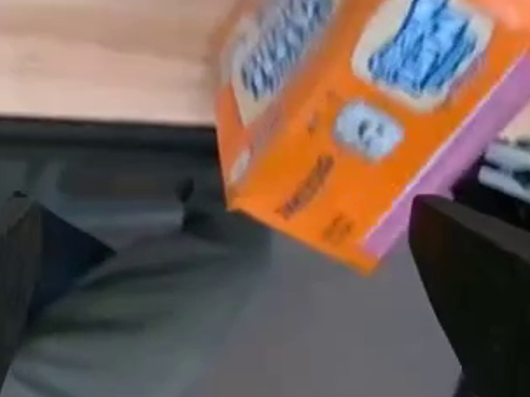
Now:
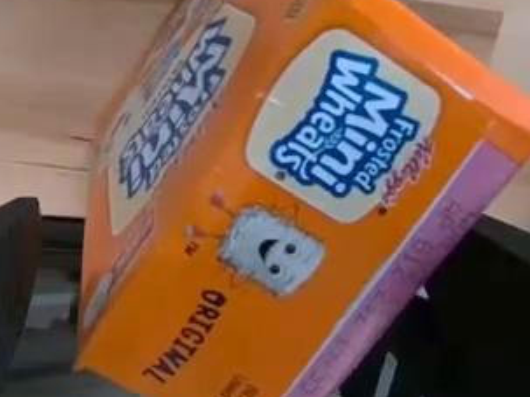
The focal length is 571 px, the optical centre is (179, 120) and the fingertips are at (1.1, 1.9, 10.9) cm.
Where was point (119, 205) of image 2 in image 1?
[247, 105]
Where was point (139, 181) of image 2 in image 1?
[262, 86]
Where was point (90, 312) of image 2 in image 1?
[234, 173]
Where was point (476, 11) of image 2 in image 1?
out of view
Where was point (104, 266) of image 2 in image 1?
[240, 145]
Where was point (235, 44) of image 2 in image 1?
out of view
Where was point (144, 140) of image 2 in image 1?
[263, 55]
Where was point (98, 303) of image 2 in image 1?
[241, 167]
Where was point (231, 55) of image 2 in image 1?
out of view
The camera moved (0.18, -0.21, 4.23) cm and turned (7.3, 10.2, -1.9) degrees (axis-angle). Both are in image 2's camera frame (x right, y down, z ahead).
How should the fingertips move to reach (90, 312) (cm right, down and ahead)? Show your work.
Match in image 1: (234, 173)
Lens distortion: small
With the camera's turn undone = (234, 173) rotated by (-7.3, -10.2, 1.9) degrees = (129, 248)
Disparity in y = 248 - 312 = -64 px
Pixels from centre = 248 - 120 = 128 px
Depth = (focal length · move down - pixels from centre · move ahead) / disparity = (571 · (-0.21) - 128 · 4.23) / (-64) = (-119.91 - 541.44) / (-64) = -661.35 / (-64) = 10.3 cm
Right of the camera = (x - centre x) · depth / focal length = (90 - 179) · 10.3 / 571 = -1.6 cm
Down from the camera = (y - centre y) · depth / focal length = (312 - 120) · 10.3 / 571 = 3.5 cm
Offset = (right, down, depth) - fingertips = (-1.6, 3.5, 10.3) - (1.1, 1.9, 10.9) = (-2.7, 1.6, -0.6) cm
Between the fingers? maybe
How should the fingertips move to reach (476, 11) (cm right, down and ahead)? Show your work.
Match in image 1: out of view, so can't triangulate
Depth ≈ 20.8 cm
Right of the camera = (x - centre x) · depth / focal length = (476 - 179) · 20.8 / 571 = 10.8 cm
Down from the camera = (y - centre y) · depth / focal length = (11 - 120) · 20.8 / 571 = -4.0 cm
Offset = (right, down, depth) - fingertips = (10.8, -4.0, 20.8) - (1.1, 1.9, 10.9) = (9.7, -5.9, 9.9) cm
Between the fingers? no
